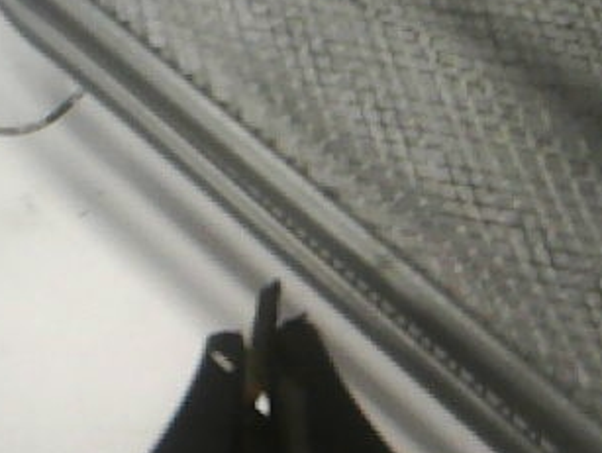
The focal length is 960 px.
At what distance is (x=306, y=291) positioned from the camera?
0.731 ft

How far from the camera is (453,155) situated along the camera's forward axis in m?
0.234

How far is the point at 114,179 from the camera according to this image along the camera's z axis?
226 millimetres

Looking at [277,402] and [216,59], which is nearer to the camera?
[277,402]

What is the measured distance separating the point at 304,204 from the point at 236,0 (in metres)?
0.132

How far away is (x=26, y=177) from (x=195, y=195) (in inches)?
1.56

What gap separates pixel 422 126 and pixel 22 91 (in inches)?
3.85

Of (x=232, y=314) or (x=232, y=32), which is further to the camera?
(x=232, y=32)

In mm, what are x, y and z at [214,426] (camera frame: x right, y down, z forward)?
(-8, 18, 91)

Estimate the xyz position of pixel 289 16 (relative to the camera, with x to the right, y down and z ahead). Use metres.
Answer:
(-0.003, -0.053, 0.243)

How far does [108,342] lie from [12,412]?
0.081ft

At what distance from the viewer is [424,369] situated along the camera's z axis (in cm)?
17.9

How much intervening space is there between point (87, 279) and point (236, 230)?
1.41 inches

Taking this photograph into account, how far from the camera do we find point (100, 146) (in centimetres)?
22.8

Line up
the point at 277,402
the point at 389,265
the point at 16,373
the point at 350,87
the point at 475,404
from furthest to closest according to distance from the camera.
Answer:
the point at 350,87 → the point at 16,373 → the point at 475,404 → the point at 389,265 → the point at 277,402

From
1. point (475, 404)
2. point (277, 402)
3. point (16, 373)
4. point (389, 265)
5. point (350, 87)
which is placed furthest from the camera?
point (350, 87)

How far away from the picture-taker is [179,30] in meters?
0.239

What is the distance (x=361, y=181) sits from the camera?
0.232m

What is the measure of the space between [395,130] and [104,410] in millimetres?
94

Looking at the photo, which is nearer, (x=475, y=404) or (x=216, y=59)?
(x=475, y=404)

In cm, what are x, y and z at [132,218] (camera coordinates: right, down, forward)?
(-3.9, -0.2, 22.3)

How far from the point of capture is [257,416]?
0.094m

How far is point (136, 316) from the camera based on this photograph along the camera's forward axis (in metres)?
0.217
